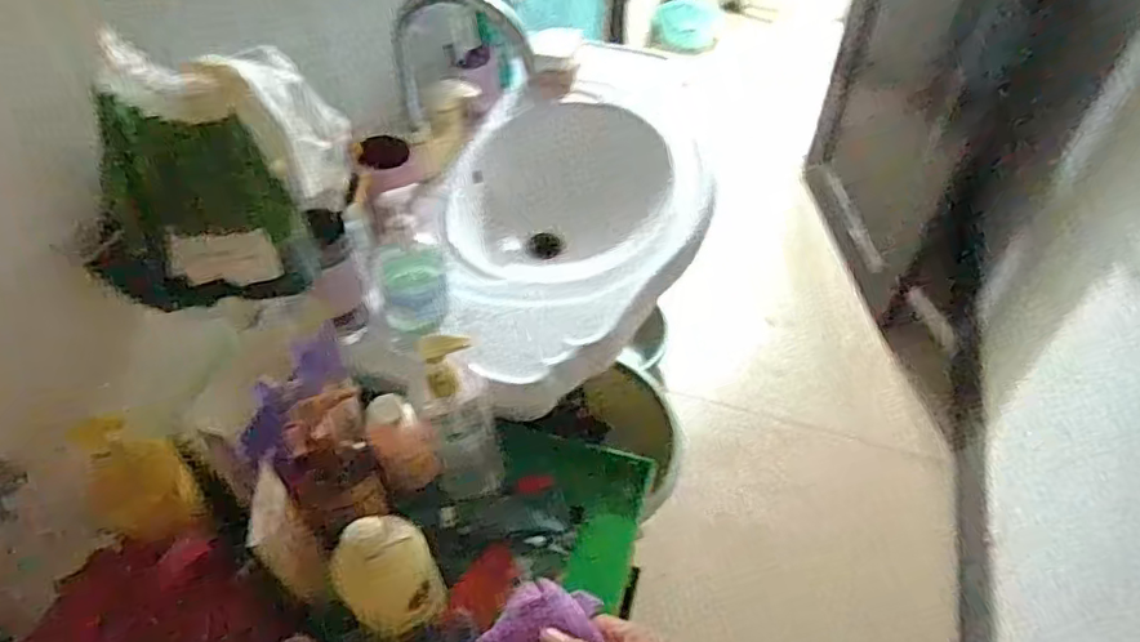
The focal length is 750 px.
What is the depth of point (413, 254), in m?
0.843
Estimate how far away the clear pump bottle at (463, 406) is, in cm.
77.0
